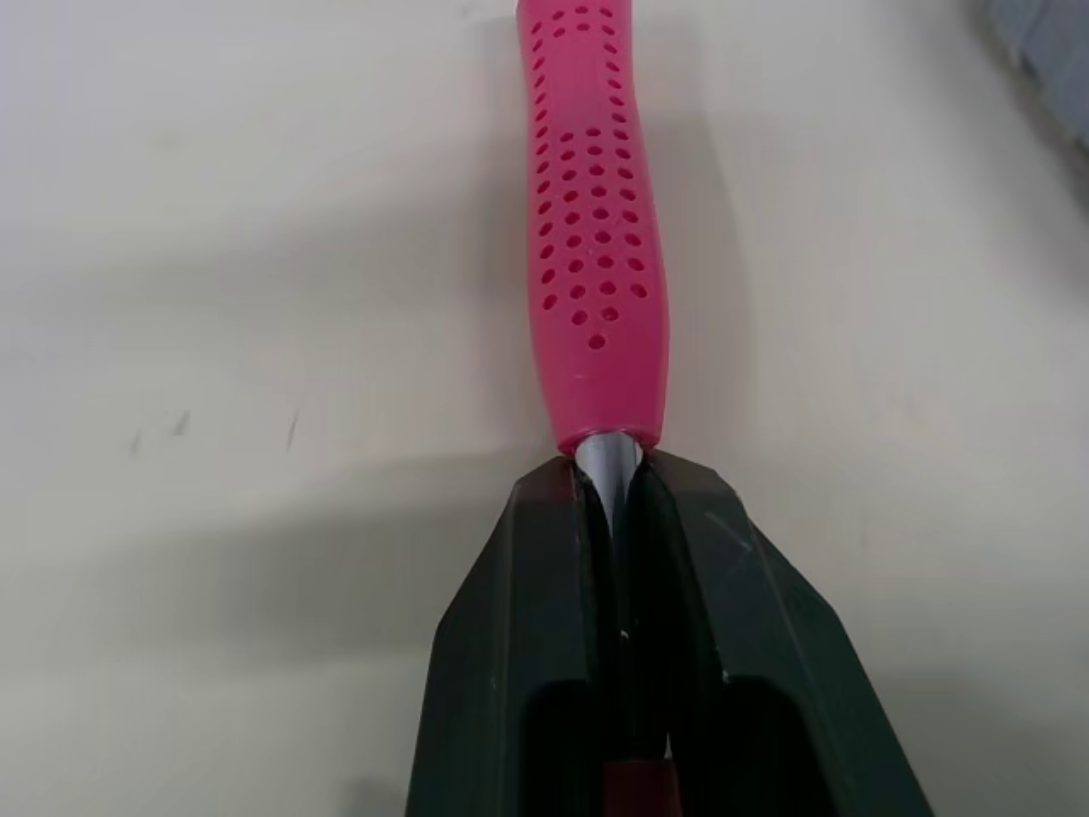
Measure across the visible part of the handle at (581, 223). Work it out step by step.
Physical size ≈ 2.0 cm
Opposite edges: (529, 227), (653, 219)
Size in pixels = √((653 - 529)² + (227 - 219)²) = 124 px
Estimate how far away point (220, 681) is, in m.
0.091
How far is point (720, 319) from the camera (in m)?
0.114
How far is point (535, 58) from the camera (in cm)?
12.3
